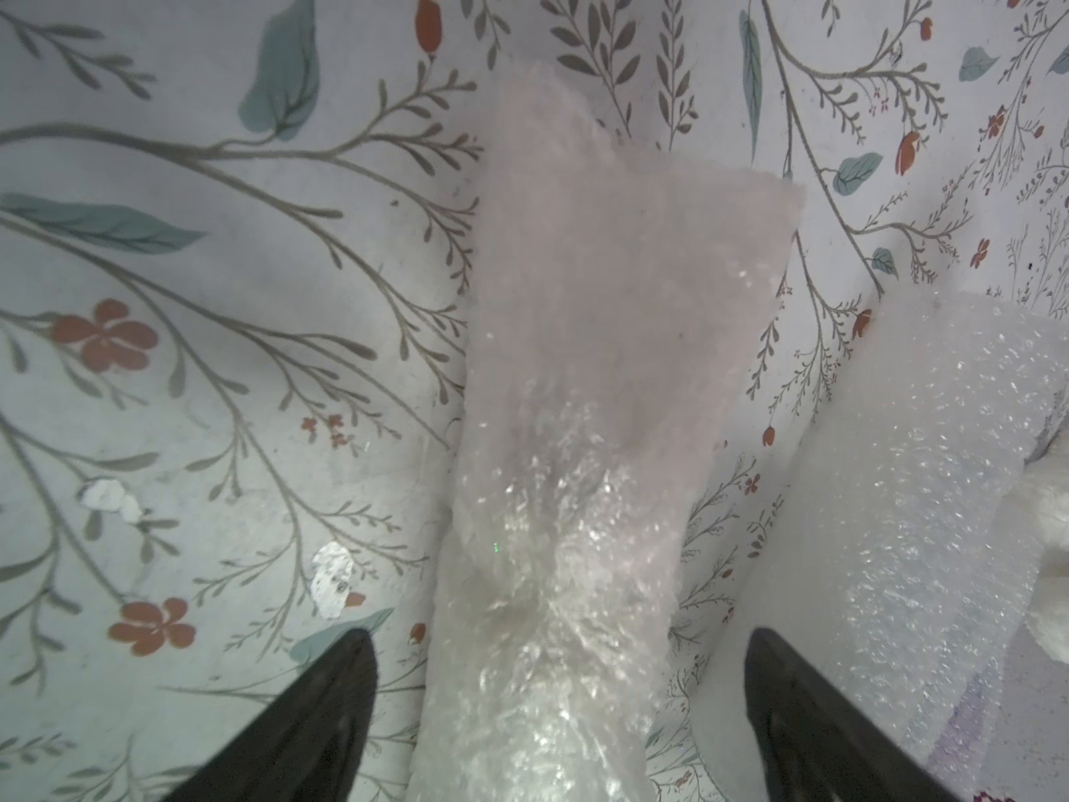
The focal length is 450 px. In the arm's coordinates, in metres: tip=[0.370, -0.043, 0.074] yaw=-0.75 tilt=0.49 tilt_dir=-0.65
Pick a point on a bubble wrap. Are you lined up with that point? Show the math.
Bubble wrap: at (893, 575)
Where the gripper would land: (470, 479)
Offset right in the picture ≈ 0.174 m
Offset up in the picture ≈ -0.069 m
Picture right, in the arm's axes = (cos(yaw), sin(yaw)) = (cos(-0.75), sin(-0.75)) = (0.732, -0.682)
Picture up, in the arm's axes = (-sin(yaw), cos(yaw)) = (0.682, 0.732)
Move = offset right × picture right + offset up × picture up = 0.174 × (0.732, -0.682) + (-0.069) × (0.682, 0.732) = (0.080, -0.169) m
New position = tip + move = (0.370, -0.043) + (0.080, -0.169) = (0.450, -0.212) m
Length of the move = √(0.080² + (-0.169)²) = 0.187 m
Lined up (within 0.02 m)? 0.187 ≥ 0.02, so no
